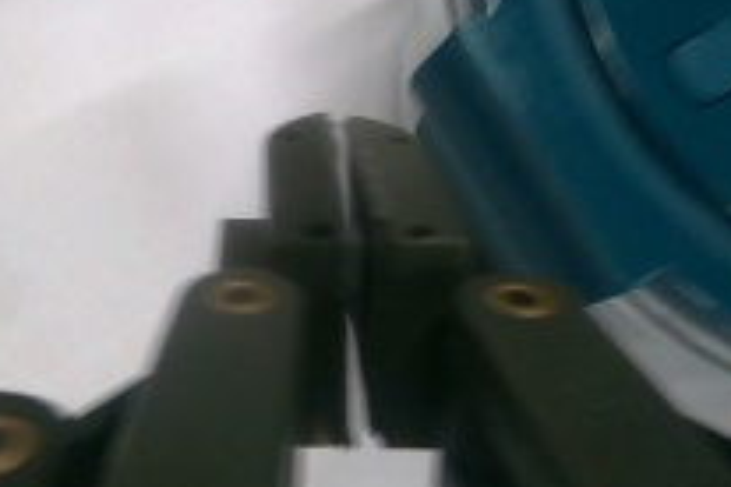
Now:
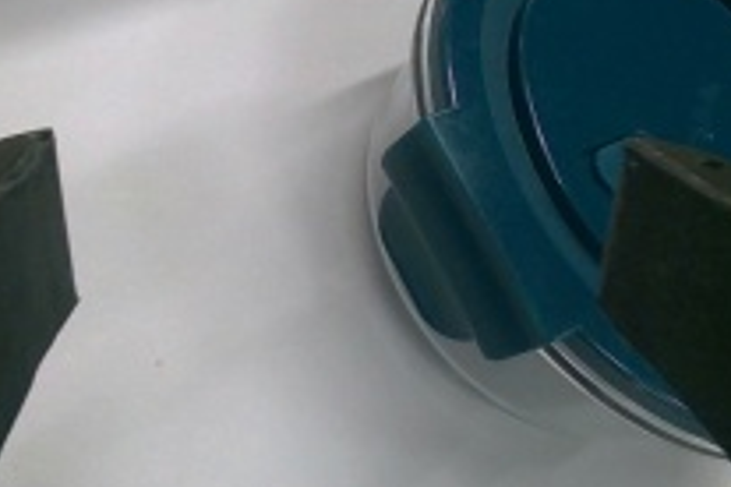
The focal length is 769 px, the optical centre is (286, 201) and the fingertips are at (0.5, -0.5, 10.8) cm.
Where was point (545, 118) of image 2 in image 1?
[606, 14]
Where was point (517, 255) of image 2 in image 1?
[580, 185]
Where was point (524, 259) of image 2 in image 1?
[589, 189]
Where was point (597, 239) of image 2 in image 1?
[682, 158]
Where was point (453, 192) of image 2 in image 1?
[495, 113]
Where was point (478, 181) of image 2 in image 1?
[525, 97]
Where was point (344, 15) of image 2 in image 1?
out of view
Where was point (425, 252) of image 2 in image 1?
[468, 189]
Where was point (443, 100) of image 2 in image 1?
[477, 3]
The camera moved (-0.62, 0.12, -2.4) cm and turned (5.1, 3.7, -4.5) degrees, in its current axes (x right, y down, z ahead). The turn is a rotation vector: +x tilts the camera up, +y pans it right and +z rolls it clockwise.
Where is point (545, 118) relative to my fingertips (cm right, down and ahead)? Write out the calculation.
In image 1: (606, 14)
Lens distortion: small
Without the rotation = (606, 14) rotated by (-5.1, -3.7, 4.5) degrees = (555, 111)
Parallax in x = 555 - 545 = 10 px
Pixels from centre = 555 - 286 = 269 px
Depth = (focal length * move right - pixels from centre * move ahead) / parallax = (769 * (-0.62) - 269 * (-2.4)) / 10 = (-476.78 - (-645.6)) / 10 = 168.82 / 10 = 16.9 cm
Right of the camera = (x - centre x) * depth / focal length = (545 - 286) * 16.9 / 769 = 5.7 cm
Down from the camera = (y - centre y) * depth / focal length = (118 - 201) * 16.9 / 769 = -1.8 cm
Offset = (right, down, depth) - fingertips = (5.7, -1.8, 16.9) - (0.5, -0.5, 10.8) = (5.2, -1.3, 6.1) cm
Would the fingertips close on that exact spot? no
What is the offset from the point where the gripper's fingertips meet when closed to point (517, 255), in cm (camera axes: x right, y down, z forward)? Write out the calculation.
In image 1: (580, 185)
Lens distortion: small
Without the rotation = (580, 185) rotated by (-5.1, -3.7, 4.5) degrees = (523, 274)
Parallax in y = 274 - 255 = 19 px
Pixels from centre = 274 - 201 = 73 px
Depth = (focal length * move down - pixels from centre * move ahead) / parallax = (769 * 0.12 - 73 * (-2.4)) / 19 = (92.28 - (-175.2)) / 19 = 267.48 / 19 = 14.1 cm
Right of the camera = (x - centre x) * depth / focal length = (517 - 286) * 14.1 / 769 = 4.2 cm
Down from the camera = (y - centre y) * depth / focal length = (255 - 201) * 14.1 / 769 = 1.0 cm
Offset = (right, down, depth) - fingertips = (4.2, 1.0, 14.1) - (0.5, -0.5, 10.8) = (3.7, 1.5, 3.3) cm
Would the fingertips close on that exact spot? no
